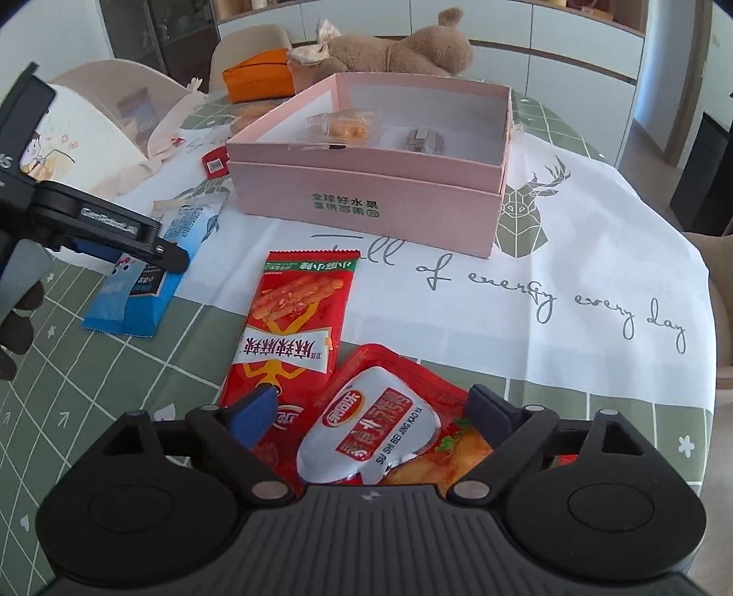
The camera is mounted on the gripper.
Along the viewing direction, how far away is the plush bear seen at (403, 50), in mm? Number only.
359
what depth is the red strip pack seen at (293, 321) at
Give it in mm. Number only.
184
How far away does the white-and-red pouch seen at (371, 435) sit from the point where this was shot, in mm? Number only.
122
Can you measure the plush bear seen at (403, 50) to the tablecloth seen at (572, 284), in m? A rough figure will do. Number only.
0.38
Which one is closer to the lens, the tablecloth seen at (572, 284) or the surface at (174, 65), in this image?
tablecloth seen at (572, 284)
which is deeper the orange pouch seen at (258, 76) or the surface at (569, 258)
orange pouch seen at (258, 76)
